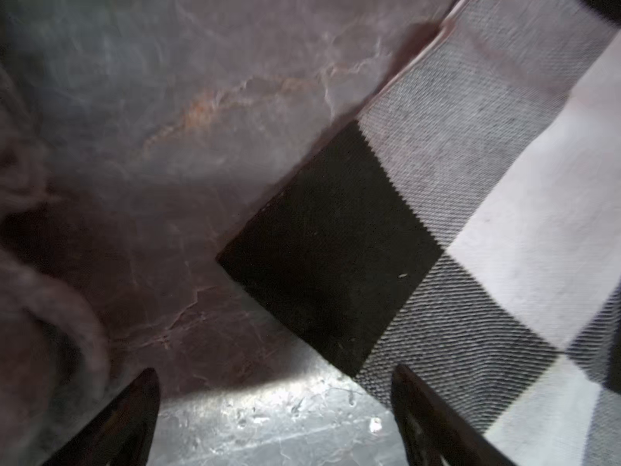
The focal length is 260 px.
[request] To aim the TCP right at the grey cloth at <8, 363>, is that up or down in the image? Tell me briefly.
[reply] Up, in the camera frame.
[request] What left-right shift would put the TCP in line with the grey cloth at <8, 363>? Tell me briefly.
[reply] Roughly 6.8cm to the left for the grey cloth at <8, 363>.
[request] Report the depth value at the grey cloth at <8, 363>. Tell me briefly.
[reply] Approximately 6.6cm.
